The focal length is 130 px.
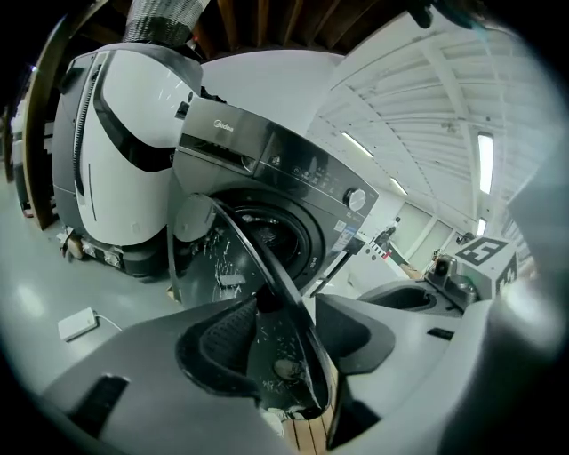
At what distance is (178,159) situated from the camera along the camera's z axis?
0.254m

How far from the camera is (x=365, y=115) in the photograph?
81.68 inches

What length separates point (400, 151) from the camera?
2418 millimetres

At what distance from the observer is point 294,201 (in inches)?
13.52

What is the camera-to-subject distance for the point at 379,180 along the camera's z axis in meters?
5.087

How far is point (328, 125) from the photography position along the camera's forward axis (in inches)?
134.21

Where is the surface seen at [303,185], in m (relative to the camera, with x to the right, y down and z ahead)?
(0.047, -0.110, 0.325)

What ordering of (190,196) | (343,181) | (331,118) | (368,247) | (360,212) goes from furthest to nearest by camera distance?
(331,118), (368,247), (360,212), (343,181), (190,196)

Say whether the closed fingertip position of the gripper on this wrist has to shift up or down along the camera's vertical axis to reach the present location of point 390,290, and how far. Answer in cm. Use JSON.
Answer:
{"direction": "down", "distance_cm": 2.5}

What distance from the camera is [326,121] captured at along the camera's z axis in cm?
322.5

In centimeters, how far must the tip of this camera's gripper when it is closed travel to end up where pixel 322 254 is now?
38.1

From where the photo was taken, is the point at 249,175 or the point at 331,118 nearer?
the point at 249,175

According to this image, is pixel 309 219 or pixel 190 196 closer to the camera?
pixel 190 196

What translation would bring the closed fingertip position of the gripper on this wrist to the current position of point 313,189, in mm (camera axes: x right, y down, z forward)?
(66, -156, 225)

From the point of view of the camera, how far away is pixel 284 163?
0.293 metres

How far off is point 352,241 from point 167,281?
4.332ft

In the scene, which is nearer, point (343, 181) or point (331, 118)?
point (343, 181)

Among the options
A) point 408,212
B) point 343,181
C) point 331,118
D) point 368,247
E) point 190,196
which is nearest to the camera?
point 190,196

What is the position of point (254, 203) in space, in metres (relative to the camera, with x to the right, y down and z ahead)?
(-0.076, -0.064, 0.333)

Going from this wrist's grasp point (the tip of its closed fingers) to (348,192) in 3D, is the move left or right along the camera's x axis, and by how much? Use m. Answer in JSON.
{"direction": "right", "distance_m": 0.174}

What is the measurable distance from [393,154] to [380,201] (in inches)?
114.98

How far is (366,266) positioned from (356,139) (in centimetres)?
354.9

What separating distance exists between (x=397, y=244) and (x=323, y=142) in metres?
5.093

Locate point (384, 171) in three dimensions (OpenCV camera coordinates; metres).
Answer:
(3.653, -2.105, 4.043)

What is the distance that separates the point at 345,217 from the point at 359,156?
5330 mm

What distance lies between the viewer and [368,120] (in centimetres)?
216.9

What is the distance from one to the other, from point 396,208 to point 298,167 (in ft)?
21.300
